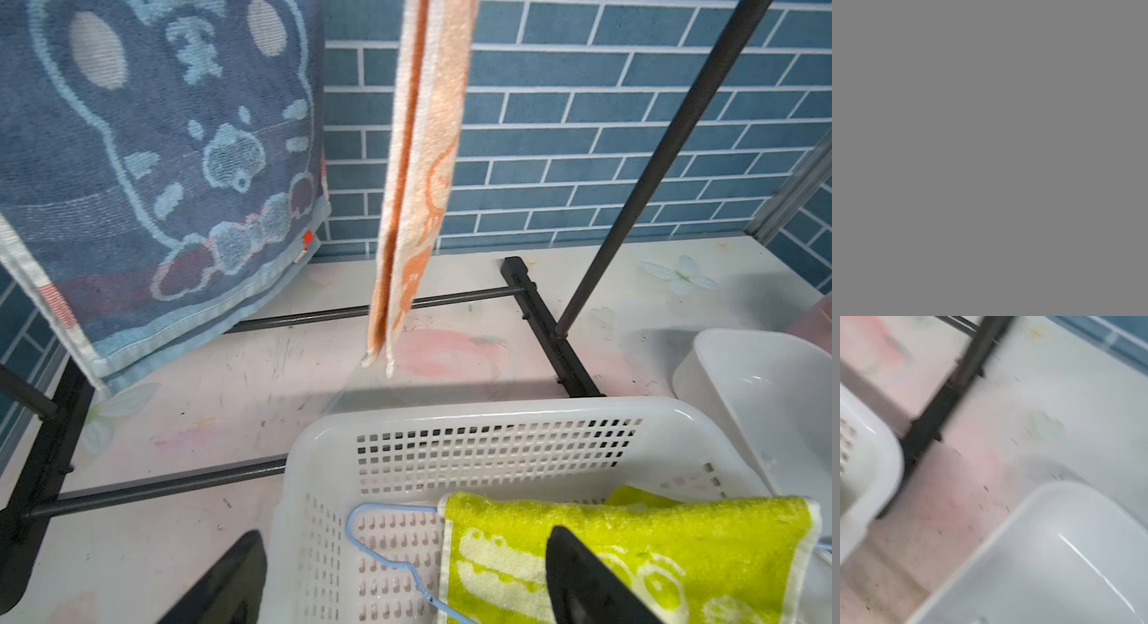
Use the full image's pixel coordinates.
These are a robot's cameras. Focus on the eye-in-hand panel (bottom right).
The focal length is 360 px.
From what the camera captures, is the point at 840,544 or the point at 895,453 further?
the point at 895,453

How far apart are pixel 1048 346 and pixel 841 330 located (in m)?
0.262

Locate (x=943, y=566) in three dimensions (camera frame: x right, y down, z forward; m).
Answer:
(-0.045, 0.079, 0.329)

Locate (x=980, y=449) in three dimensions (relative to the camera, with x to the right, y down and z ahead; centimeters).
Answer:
(-1.6, -2.0, 39.9)

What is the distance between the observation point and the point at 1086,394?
492mm

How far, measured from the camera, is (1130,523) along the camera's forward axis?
340 mm

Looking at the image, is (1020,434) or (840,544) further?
(1020,434)

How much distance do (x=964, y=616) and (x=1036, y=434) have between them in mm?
204

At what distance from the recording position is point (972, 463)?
38.7 centimetres

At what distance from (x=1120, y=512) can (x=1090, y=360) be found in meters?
0.242

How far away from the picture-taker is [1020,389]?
458 mm

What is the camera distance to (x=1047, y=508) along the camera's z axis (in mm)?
348

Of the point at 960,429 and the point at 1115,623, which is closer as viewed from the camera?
the point at 1115,623

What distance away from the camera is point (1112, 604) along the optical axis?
0.370 m

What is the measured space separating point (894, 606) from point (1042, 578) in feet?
0.437

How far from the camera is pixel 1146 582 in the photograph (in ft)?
1.164

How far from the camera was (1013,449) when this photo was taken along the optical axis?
0.415m
